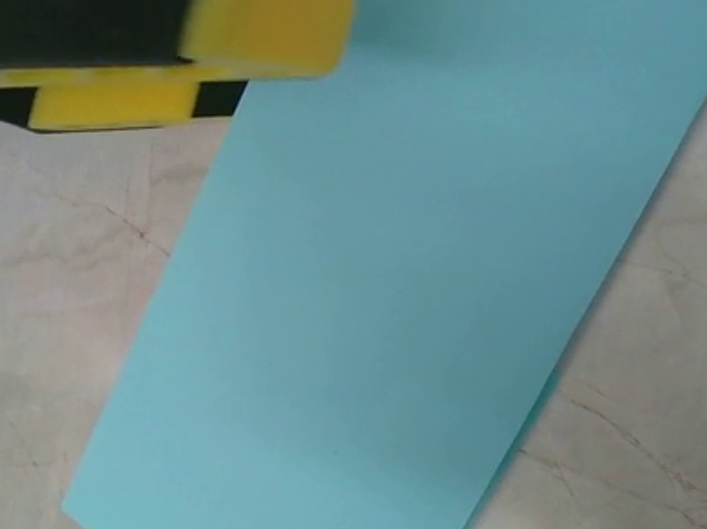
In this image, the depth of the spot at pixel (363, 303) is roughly 18.2cm.
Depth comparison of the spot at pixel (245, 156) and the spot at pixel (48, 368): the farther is the spot at pixel (48, 368).
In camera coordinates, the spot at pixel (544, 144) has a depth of 17.0cm.
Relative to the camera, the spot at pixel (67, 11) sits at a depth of 9.4cm.
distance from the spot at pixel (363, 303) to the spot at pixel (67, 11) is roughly 10.6cm
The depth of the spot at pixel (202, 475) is 19.1cm.
